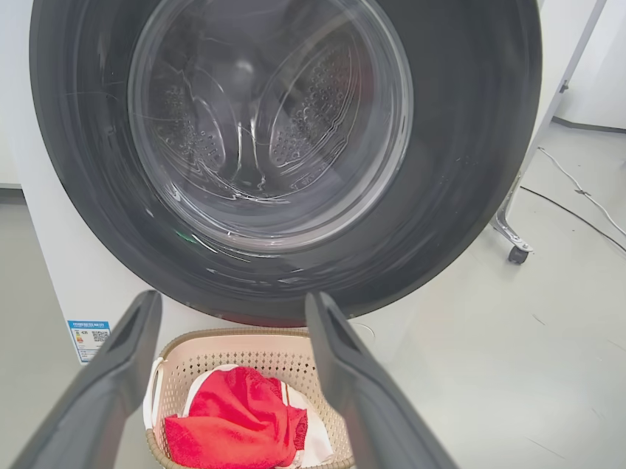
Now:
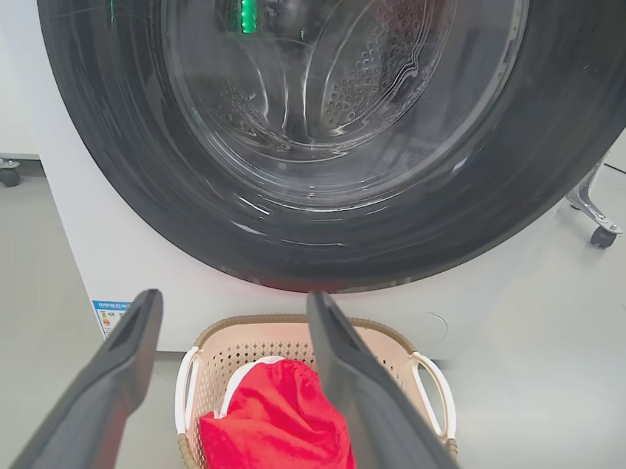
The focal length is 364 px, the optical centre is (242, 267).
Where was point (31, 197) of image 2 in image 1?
[1, 224]
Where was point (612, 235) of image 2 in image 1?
[524, 253]
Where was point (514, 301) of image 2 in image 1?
[439, 312]
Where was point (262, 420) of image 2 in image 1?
[217, 416]
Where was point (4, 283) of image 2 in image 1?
out of view
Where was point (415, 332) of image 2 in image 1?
hidden
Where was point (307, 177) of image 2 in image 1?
[253, 220]
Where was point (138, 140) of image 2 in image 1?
[112, 188]
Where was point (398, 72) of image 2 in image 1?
[317, 137]
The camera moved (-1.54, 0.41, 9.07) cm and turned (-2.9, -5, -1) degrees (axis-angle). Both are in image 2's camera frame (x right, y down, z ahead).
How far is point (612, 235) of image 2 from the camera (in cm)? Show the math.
In image 1: (524, 253)
Lens distortion: too large to triangulate
Estimated depth ~ 88.0 cm
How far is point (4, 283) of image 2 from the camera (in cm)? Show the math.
In image 1: out of view, so can't triangulate
Estimated depth ~ 74.4 cm
